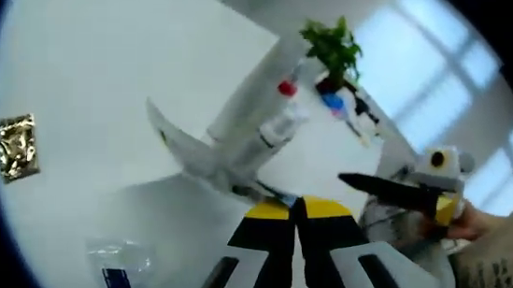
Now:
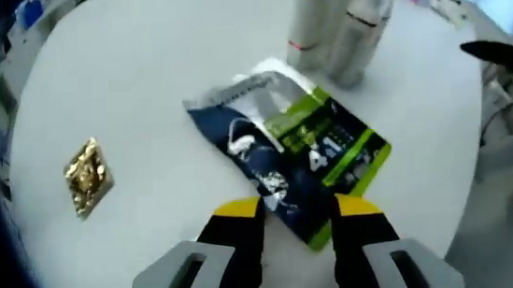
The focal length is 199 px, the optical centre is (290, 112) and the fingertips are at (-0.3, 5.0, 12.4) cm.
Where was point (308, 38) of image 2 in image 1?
[222, 134]
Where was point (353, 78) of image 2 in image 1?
[247, 171]
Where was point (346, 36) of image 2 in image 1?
[249, 145]
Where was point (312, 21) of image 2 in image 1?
[230, 124]
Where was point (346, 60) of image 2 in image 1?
[243, 160]
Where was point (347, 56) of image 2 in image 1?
[244, 159]
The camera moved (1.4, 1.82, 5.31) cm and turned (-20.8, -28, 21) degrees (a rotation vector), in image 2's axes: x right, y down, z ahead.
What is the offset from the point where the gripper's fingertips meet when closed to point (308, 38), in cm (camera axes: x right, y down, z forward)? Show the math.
Same point in image 1: (222, 134)
Lens distortion: too large to triangulate
Depth ≈ 18.1 cm
Right of the camera ≈ 1.7 cm
Down from the camera ≈ -7.1 cm
Offset = (right, down, depth) - fingertips = (1.7, -7.1, 18.1) - (-0.3, 5.0, 12.4) = (2.0, -12.1, 5.7) cm
If I closed now, would that point be between the fingertips? no
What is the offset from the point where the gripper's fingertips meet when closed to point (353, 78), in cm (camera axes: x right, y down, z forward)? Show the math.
Same point in image 1: (247, 171)
Lens distortion: too large to triangulate
Depth ≈ 19.5 cm
Right of the camera ≈ 6.4 cm
Down from the camera ≈ -3.5 cm
Offset = (right, down, depth) - fingertips = (6.4, -3.5, 19.5) - (-0.3, 5.0, 12.4) = (6.7, -8.5, 7.1) cm
If I closed now, would that point be between the fingertips? no
